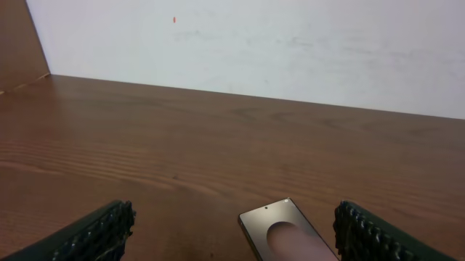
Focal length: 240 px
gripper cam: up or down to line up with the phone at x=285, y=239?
down
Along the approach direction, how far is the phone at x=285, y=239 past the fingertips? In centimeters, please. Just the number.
10.9
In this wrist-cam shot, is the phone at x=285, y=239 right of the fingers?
Yes.
